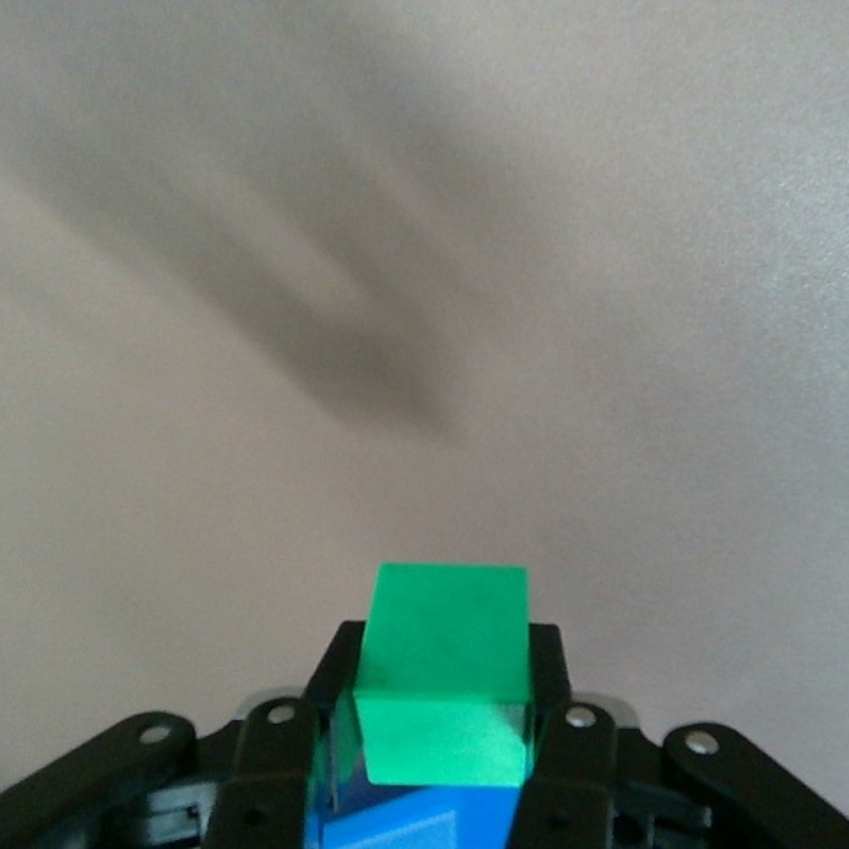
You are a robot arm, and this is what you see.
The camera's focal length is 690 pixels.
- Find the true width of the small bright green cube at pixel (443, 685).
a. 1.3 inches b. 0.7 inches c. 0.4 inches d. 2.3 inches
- a
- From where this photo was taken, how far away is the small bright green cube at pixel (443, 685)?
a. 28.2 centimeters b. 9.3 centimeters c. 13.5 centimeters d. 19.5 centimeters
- c
